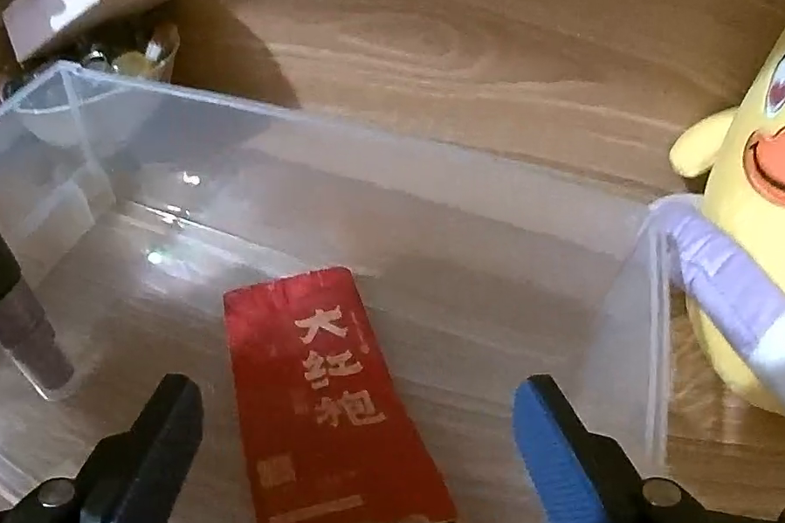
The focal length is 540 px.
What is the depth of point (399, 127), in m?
0.307
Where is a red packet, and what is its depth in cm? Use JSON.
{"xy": [356, 511], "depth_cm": 13.6}
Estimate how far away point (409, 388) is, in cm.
19.4
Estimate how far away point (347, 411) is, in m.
0.171
